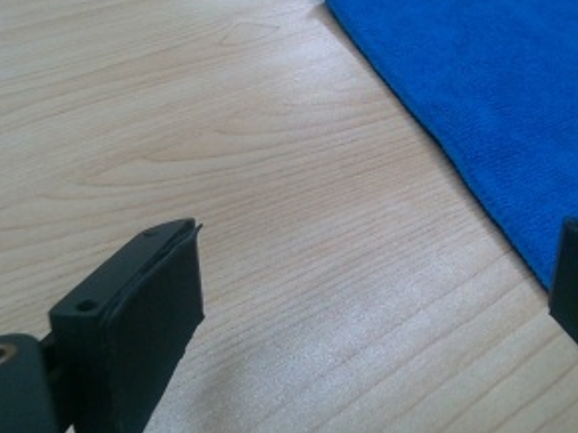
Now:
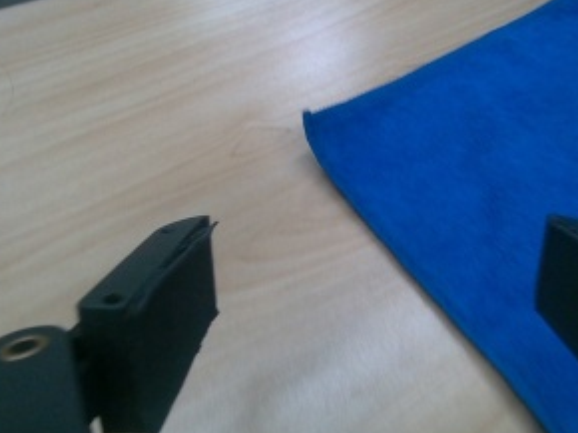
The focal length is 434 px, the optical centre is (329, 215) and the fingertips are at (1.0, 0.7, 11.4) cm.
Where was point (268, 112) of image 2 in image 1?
[259, 11]
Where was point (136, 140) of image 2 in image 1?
[123, 24]
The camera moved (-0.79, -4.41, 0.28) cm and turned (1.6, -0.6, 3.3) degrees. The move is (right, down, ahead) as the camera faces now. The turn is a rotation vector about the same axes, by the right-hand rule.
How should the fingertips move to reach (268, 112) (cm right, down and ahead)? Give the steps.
Match in image 1: (259, 11)
Lens distortion: small
Without the rotation = (259, 11) rotated by (-1.6, 0.6, -3.3) degrees = (253, 30)
Parallax in y = 30 − 112 = -82 px
Pixels from centre = 30 − 215 = -185 px
Depth = (focal length × move down − pixels from centre × move ahead) ÷ parallax = (434 × (-4.41) − (-185) × 0.28) ÷ (-82) = (-1913.94 − (-51.8)) ÷ (-82) = -1862.14 ÷ (-82) = 22.7 cm
Right of the camera = (x − centre x) × depth ÷ focal length = (268 − 329) × 22.7 ÷ 434 = -3.2 cm
Down from the camera = (y − centre y) × depth ÷ focal length = (112 − 215) × 22.7 ÷ 434 = -5.4 cm
From the fingertips = (right, down, depth) − fingertips = (-3.2, -5.4, 22.7) − (1.0, 0.7, 11.4) = (-4.2, -6.1, 11.3) cm
Between the fingers? no
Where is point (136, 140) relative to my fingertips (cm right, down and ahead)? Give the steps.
Match in image 1: (123, 24)
Lens distortion: small
Without the rotation = (123, 24) rotated by (-1.6, 0.6, -3.3) degrees = (121, 51)
Parallax in y = 51 − 140 = -89 px
Pixels from centre = 51 − 215 = -164 px
Depth = (focal length × move down − pixels from centre × move ahead) ÷ parallax = (434 × (-4.41) − (-164) × 0.28) ÷ (-89) = (-1913.94 − (-45.92)) ÷ (-89) = -1868.02 ÷ (-89) = 21.0 cm
Right of the camera = (x − centre x) × depth ÷ focal length = (136 − 329) × 21.0 ÷ 434 = -9.3 cm
Down from the camera = (y − centre y) × depth ÷ focal length = (140 − 215) × 21.0 ÷ 434 = -3.6 cm
From the fingertips = (right, down, depth) − fingertips = (-9.3, -3.6, 21.0) − (1.0, 0.7, 11.4) = (-10.3, -4.3, 9.6) cm
Between the fingers? no
